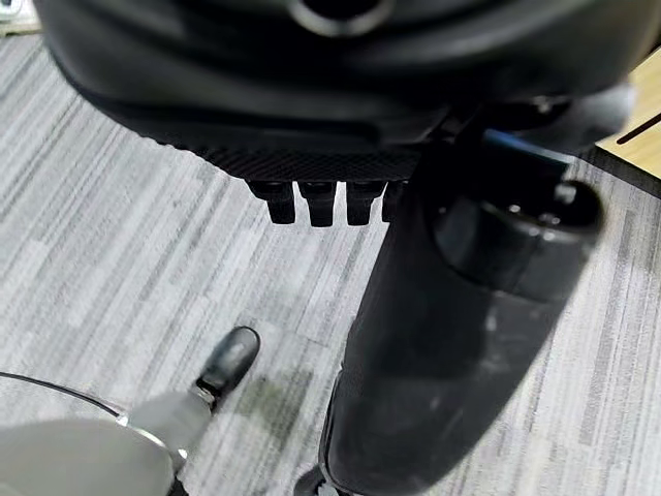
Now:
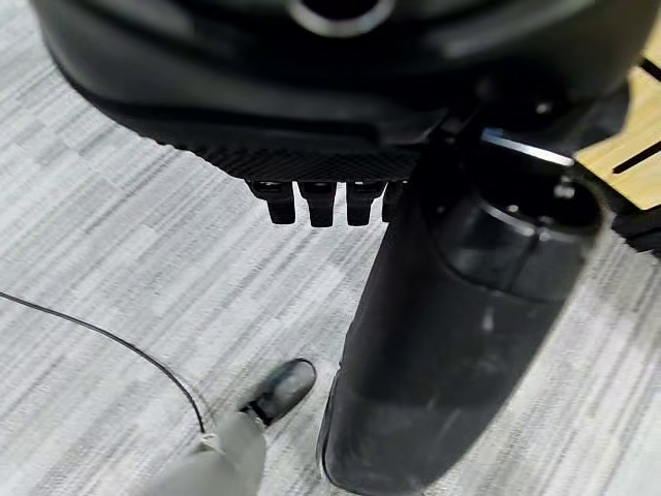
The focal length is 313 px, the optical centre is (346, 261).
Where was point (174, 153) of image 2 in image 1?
[44, 160]
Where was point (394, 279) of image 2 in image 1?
on the gripper
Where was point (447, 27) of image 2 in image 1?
on the gripper
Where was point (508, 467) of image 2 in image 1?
hidden
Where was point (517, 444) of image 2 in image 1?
hidden
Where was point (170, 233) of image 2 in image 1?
[66, 244]
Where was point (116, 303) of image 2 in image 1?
[30, 331]
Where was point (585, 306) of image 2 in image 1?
hidden
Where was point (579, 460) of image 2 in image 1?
hidden
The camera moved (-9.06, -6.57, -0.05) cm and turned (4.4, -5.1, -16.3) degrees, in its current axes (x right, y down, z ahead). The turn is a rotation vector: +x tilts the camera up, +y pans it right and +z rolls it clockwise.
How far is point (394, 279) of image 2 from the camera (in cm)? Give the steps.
In image 1: it moves with the camera, so can't triangulate
Depth ~ 5.7 cm
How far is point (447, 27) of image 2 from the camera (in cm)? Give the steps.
In image 1: it moves with the camera, so can't triangulate
Depth ~ 4.0 cm
